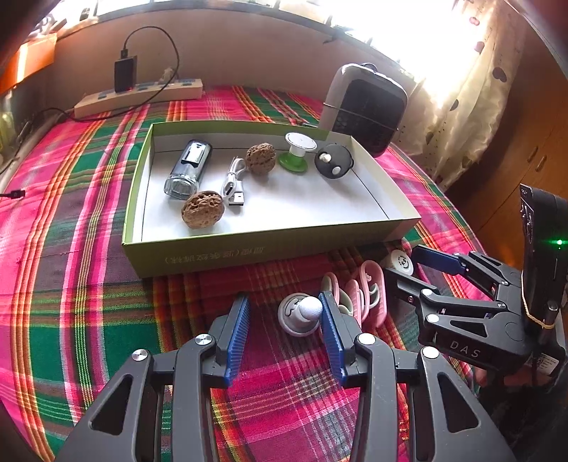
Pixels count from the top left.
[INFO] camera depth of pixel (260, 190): 19.0 centimeters
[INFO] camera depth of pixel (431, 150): 62.5 centimeters
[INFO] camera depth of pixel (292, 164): 21.9 centimeters
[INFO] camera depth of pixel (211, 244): 11.0 centimeters
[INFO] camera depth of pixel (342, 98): 23.3 centimeters
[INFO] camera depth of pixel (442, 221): 27.7 centimeters
